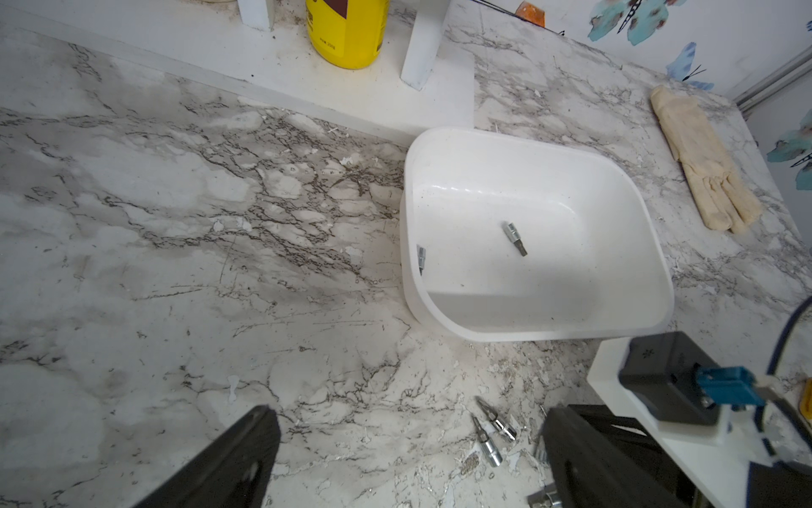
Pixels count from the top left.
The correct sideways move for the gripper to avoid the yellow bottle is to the right.
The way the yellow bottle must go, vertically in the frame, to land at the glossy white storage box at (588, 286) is down.
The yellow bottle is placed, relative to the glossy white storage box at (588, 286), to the left in this shot.
